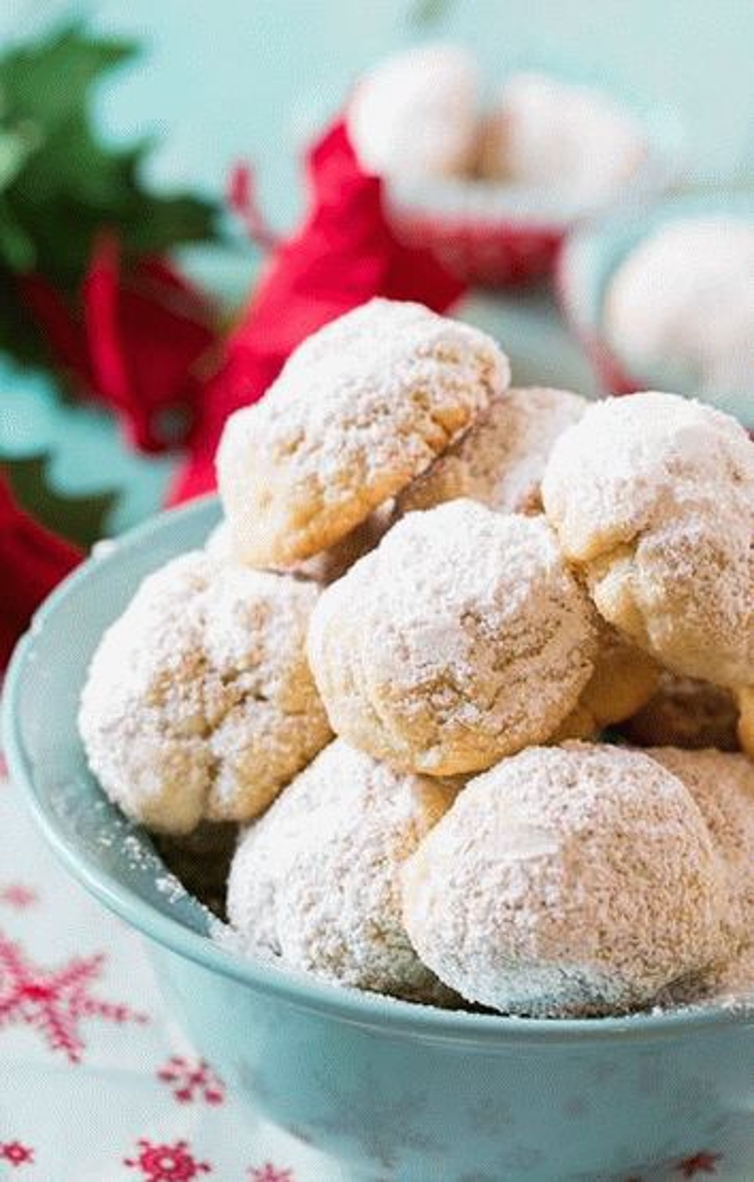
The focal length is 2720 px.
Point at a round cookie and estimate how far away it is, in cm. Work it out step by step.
Location: (565, 884)
Endpoints: (403, 910), (718, 863)
Apparent size = √((718 − 403)² + (910 − 863)²) = 318 px
Real size ≈ 3.9 cm
Depth = focal length × real size ÷ apparent size = 2720 × 3.9 ÷ 318 = 33.4 cm
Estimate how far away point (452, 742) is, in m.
0.345
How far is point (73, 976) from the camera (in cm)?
42.8
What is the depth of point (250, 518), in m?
0.378
